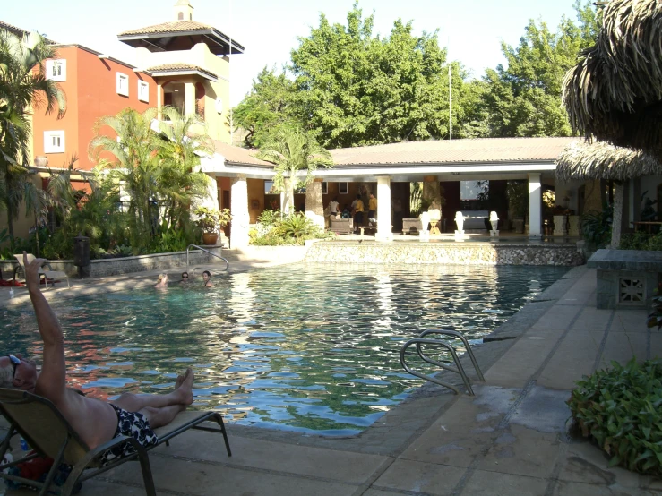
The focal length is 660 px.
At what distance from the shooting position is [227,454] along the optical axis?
15.4ft

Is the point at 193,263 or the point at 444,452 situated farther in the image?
the point at 193,263

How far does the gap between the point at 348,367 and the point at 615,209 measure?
501 inches

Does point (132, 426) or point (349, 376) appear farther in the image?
point (349, 376)

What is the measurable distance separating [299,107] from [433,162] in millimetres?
18009

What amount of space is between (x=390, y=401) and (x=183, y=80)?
36478mm

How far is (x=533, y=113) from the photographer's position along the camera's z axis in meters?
40.6

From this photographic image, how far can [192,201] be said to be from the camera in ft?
76.8

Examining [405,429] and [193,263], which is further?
[193,263]

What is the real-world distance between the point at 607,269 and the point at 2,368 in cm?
953

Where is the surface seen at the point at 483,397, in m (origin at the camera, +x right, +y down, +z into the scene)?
(1.39, 1.36, 6.06)

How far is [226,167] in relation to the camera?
980 inches

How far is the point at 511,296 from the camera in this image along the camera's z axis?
14.6 m

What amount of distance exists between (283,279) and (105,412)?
14110 millimetres

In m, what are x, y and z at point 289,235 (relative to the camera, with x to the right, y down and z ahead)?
(-1.61, -0.47, 26.00)

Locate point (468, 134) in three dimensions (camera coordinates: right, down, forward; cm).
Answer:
(896, -741, 4338)

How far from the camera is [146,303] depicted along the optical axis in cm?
1393

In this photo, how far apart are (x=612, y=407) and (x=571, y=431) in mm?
538

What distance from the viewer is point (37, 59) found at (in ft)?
57.8

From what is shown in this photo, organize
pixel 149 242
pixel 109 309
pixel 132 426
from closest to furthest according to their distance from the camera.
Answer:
pixel 132 426, pixel 109 309, pixel 149 242

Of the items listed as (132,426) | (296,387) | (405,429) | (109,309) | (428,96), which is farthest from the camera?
(428,96)

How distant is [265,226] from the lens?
26906 millimetres

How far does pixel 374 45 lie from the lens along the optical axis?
40.1 m
